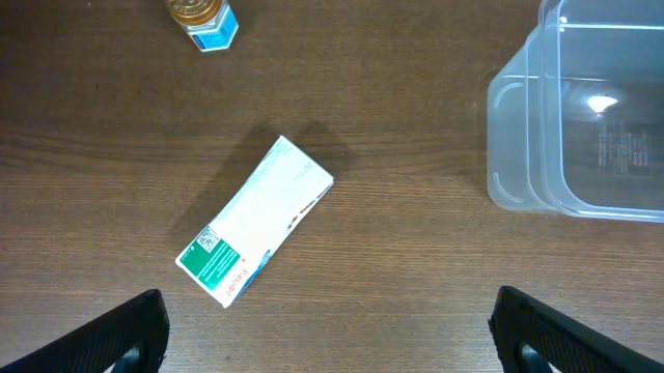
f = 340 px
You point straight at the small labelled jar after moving 0.095 m left and 0.075 m up.
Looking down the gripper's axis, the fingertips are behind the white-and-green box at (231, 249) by 0.120 m.
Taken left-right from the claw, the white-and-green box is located 0.069 m left.
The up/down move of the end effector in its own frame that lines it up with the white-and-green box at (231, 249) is 0.069 m down.
